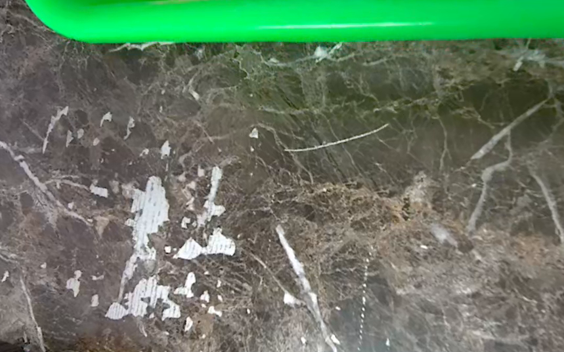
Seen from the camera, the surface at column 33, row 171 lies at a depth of 381 millimeters.
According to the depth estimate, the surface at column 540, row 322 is 203 millimeters from the camera.
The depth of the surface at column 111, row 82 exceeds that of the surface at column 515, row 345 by 140 millimeters.
